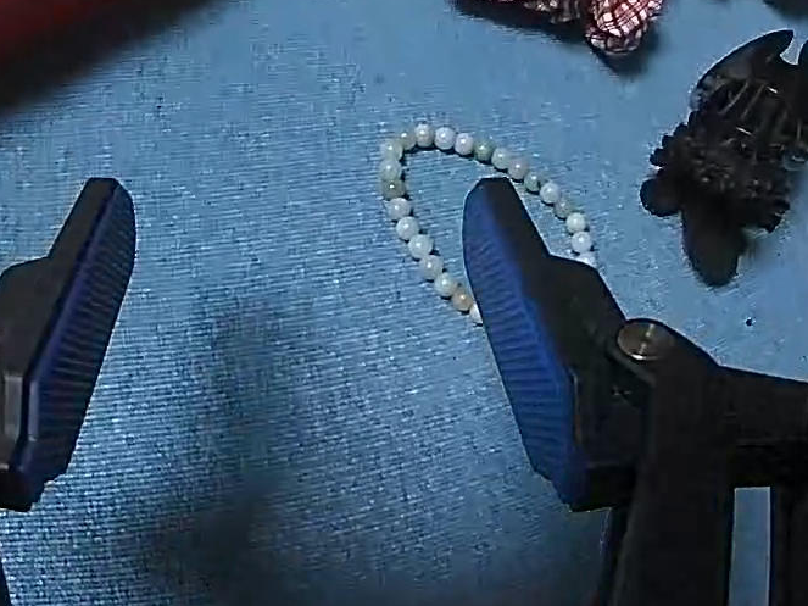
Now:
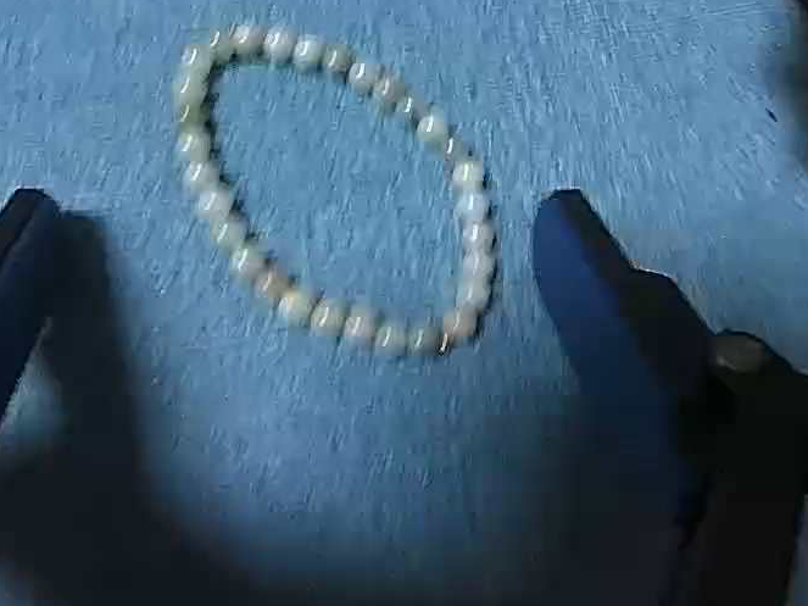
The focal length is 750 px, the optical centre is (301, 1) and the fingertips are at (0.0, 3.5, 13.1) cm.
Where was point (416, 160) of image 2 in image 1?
[540, 214]
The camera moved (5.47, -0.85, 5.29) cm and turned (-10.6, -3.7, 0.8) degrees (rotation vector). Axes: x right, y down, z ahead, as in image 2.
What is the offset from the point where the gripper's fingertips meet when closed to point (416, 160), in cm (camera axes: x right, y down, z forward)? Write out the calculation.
In image 1: (540, 214)
Lens distortion: too large to triangulate
Estimated depth: about 13.6 cm
Right of the camera = (x - centre x) * depth / focal length = (416 - 301) * 13.6 / 750 = 2.1 cm
Down from the camera = (y - centre y) * depth / focal length = (160 - 1) * 13.6 / 750 = 2.9 cm
From the fingertips = (right, down, depth) - fingertips = (2.1, 2.9, 13.6) - (0.0, 3.5, 13.1) = (2.1, -0.6, 0.5) cm
If I closed now, would that point be between the fingertips? maybe
